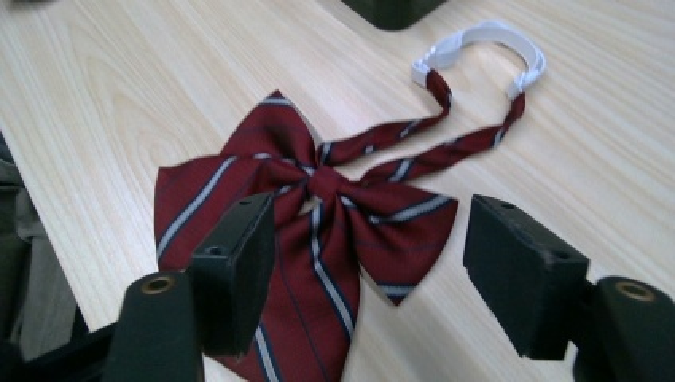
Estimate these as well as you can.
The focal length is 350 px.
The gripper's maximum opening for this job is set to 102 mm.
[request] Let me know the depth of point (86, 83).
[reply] about 0.228 m
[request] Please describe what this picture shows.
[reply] A dark red bow tie with light diagonal stripes and a white strap lies on a pale wooden surface, with the black jaws of a gripper visible in the foreground.
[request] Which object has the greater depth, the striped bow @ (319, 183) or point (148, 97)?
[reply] point (148, 97)
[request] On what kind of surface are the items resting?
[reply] They are resting on a light-coloured surface with a wood-grain pattern.
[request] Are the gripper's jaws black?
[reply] Yes, they are black.
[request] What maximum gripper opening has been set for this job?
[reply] The maximum gripper opening is set to 102 mm.
